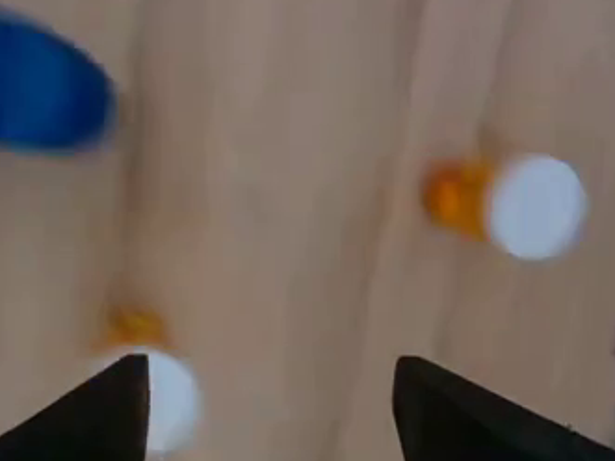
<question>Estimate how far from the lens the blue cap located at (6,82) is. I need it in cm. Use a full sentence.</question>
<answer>Seen from the camera, the blue cap located at (6,82) lies at a depth of 18.2 centimeters.</answer>
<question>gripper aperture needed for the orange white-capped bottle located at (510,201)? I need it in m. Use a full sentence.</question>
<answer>The width of the orange white-capped bottle located at (510,201) is 0.039 meters.</answer>
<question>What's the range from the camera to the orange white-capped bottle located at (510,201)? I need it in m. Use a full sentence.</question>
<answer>In this image, the depth of the orange white-capped bottle located at (510,201) is roughly 0.259 meters.</answer>
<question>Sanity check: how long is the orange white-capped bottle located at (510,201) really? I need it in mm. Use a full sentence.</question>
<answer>The estimate for the length of the orange white-capped bottle located at (510,201) is 78 millimeters.</answer>
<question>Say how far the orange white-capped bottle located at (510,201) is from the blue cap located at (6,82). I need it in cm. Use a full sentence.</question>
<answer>Taking depth into account, the orange white-capped bottle located at (510,201) and the blue cap located at (6,82) are 20.6 centimeters apart.</answer>
